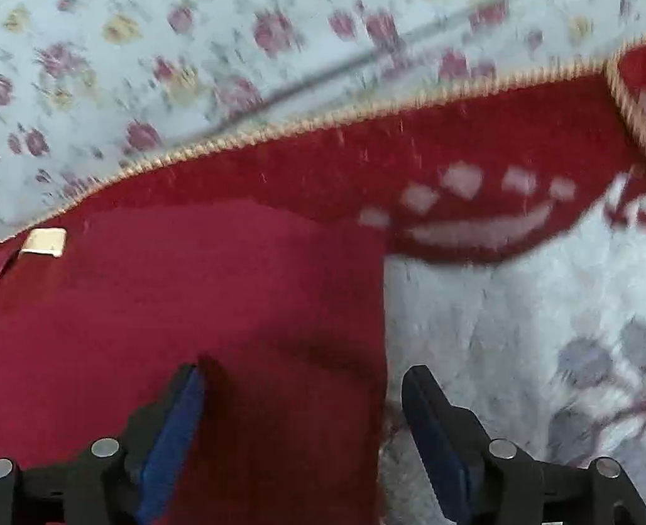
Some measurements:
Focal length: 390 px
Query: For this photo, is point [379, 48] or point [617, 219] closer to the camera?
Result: point [617, 219]
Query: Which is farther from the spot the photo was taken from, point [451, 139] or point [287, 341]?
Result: point [451, 139]
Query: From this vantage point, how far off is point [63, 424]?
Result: 4.6 inches
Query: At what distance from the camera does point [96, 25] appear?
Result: 7.6 inches
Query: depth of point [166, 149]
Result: 9.7 inches
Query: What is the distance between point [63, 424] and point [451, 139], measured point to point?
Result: 9.7 inches
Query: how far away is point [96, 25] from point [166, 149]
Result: 4.2 inches
